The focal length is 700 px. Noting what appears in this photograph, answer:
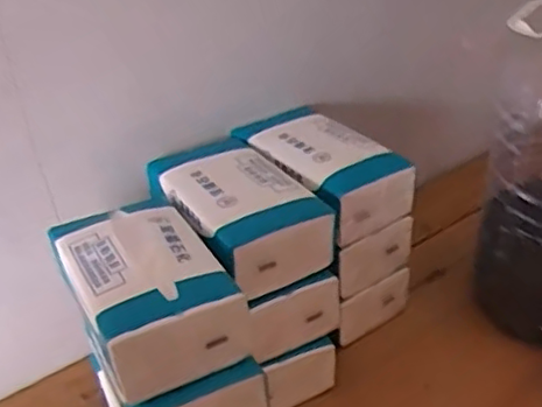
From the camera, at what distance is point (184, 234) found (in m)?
0.519

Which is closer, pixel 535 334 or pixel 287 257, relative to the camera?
pixel 287 257

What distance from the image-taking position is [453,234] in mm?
787

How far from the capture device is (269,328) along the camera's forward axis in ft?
1.799

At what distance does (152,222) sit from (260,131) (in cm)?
18.2

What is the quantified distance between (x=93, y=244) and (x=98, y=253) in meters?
0.012

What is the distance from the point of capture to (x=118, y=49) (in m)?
0.654

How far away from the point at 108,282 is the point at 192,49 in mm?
302

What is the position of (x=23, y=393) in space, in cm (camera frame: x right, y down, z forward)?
(-21.4, 16.8, 64.7)

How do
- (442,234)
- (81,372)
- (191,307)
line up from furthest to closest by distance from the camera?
1. (442,234)
2. (81,372)
3. (191,307)

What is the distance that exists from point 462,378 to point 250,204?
251mm

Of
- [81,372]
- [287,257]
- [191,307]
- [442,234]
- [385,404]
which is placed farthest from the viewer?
[442,234]

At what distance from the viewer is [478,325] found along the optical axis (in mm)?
672

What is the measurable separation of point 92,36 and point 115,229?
0.625ft

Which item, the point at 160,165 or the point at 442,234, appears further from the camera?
the point at 442,234

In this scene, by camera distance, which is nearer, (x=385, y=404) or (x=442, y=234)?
(x=385, y=404)

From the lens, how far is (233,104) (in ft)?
2.614

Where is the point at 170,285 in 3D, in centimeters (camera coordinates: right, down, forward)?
(-6.5, 5.4, 47.7)

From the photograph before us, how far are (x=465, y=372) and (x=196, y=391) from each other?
269mm

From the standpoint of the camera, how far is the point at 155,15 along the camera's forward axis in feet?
2.091

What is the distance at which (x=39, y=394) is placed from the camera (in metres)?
0.643

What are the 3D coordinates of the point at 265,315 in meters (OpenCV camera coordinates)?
(-0.003, 0.086, 0.541)

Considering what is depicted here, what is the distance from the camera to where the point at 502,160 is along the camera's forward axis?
680 mm
